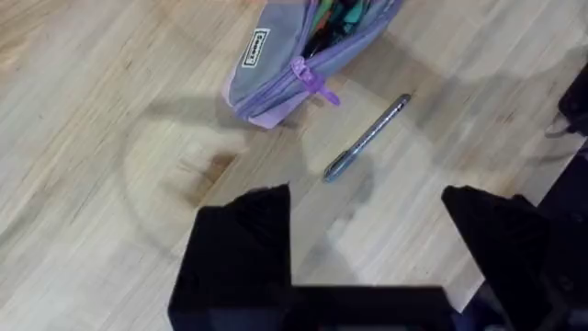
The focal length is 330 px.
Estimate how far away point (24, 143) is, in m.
0.34
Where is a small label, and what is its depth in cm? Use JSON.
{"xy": [260, 33], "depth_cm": 31.9}
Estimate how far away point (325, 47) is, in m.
0.34
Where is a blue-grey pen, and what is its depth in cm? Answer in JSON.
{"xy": [340, 165], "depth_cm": 39.0}
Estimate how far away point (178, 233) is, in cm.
37.3
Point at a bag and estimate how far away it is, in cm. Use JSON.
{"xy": [274, 79], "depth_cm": 29.3}
